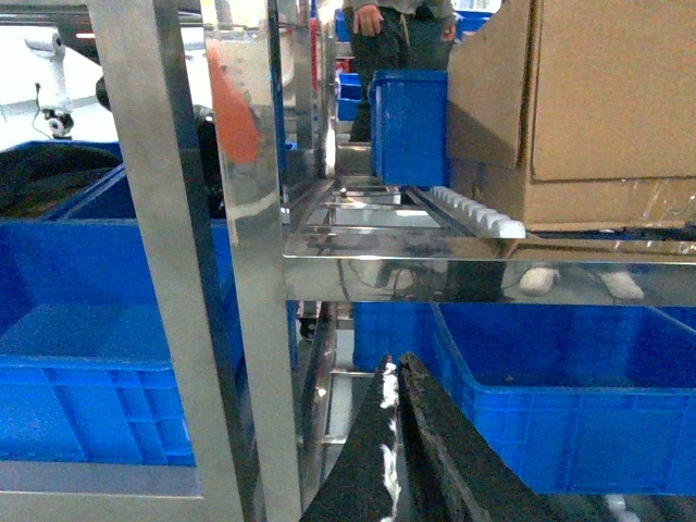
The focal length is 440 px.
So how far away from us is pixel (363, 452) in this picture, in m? 0.068 meters
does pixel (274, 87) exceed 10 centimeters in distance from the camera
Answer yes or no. yes
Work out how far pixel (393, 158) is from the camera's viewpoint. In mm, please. 716 millimeters
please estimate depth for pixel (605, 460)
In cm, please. 58.1 centimeters
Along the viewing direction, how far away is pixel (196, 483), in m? 0.460 meters
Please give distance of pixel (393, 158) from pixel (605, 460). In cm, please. 53.6 centimeters
